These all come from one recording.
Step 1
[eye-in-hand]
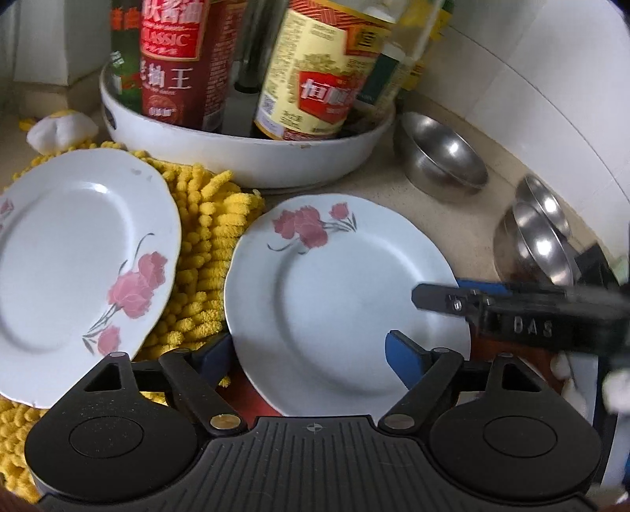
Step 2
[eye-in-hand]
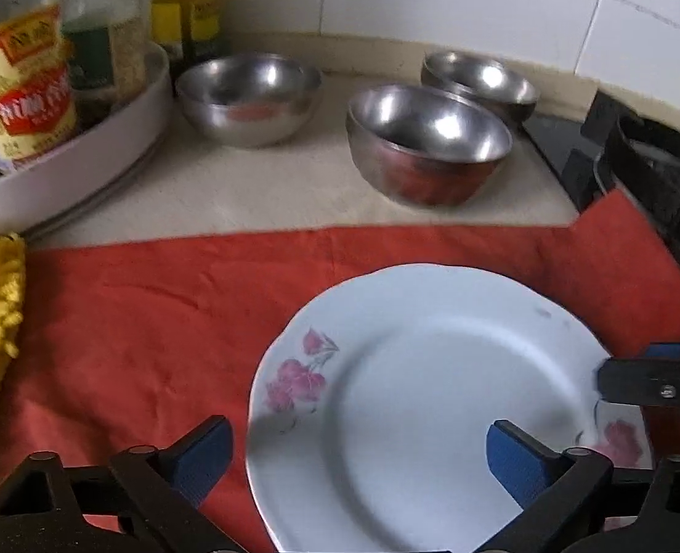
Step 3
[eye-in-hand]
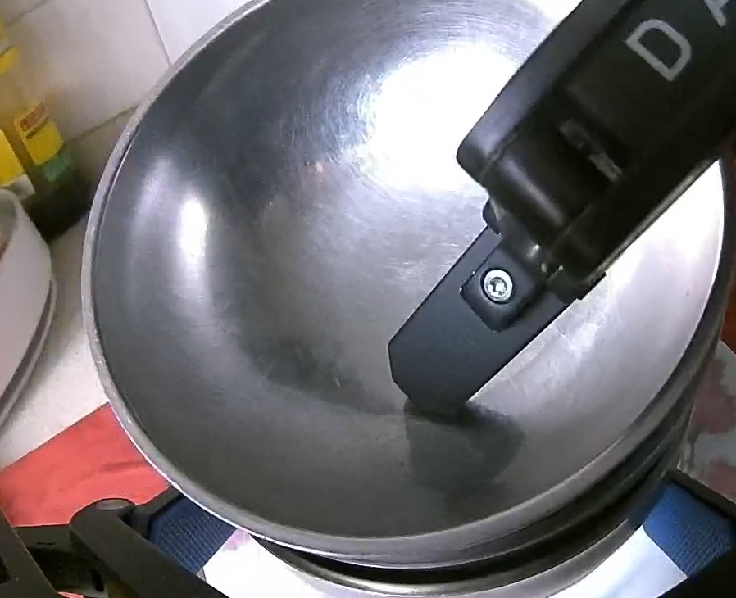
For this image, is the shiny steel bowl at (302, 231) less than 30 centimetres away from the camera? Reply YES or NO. YES
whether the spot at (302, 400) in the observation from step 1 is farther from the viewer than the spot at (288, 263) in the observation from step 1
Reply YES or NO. NO
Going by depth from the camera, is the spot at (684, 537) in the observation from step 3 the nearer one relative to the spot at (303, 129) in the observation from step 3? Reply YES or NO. YES
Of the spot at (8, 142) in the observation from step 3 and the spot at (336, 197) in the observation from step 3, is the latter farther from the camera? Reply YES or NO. NO
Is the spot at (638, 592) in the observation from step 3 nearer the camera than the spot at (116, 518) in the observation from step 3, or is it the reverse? the spot at (116, 518) in the observation from step 3
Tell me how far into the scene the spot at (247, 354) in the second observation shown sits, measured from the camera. 22 centimetres
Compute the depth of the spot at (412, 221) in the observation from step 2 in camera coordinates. 30 centimetres
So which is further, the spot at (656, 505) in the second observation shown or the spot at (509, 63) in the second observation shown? the spot at (509, 63) in the second observation shown
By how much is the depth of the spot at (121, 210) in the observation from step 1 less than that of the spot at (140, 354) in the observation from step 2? 6 centimetres
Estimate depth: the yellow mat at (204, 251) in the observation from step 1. 16 centimetres
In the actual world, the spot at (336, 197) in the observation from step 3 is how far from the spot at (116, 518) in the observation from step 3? 8 centimetres
